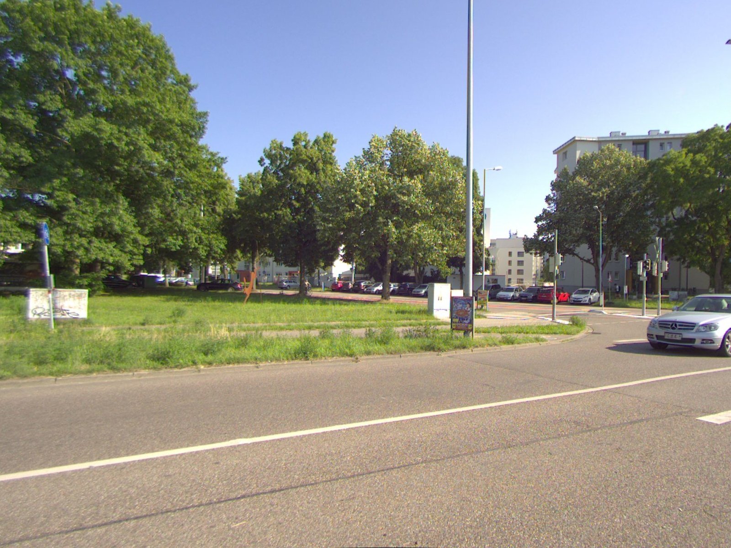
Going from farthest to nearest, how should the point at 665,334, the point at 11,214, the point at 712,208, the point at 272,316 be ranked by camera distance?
1. the point at 712,208
2. the point at 11,214
3. the point at 272,316
4. the point at 665,334

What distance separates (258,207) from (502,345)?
1148 inches

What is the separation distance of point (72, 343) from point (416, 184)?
852 inches

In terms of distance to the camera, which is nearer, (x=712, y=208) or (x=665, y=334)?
(x=665, y=334)

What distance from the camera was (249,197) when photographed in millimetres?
39930

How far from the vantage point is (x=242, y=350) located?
9194mm

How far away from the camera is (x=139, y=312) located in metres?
18.3

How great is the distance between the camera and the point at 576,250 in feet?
220

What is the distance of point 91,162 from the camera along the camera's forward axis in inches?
1298

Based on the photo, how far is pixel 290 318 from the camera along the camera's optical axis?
1817 cm

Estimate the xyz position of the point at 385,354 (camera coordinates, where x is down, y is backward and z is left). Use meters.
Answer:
(1.67, -9.66, -0.43)

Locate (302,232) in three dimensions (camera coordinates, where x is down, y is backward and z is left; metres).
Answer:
(-3.28, -37.31, 5.16)

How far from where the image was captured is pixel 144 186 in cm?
3448

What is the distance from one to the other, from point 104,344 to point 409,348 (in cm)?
591

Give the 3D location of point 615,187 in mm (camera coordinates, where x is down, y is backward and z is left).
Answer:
(-9129, -47638, -27294)

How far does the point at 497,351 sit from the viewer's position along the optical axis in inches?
387

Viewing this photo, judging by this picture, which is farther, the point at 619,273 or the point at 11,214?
the point at 619,273

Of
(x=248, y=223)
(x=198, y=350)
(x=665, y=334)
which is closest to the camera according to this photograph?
(x=198, y=350)

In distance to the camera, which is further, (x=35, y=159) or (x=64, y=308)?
(x=35, y=159)

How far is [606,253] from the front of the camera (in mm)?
54383

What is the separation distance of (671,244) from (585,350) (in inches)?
1854

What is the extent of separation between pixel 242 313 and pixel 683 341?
15.5m

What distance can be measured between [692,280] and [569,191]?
29.0 metres
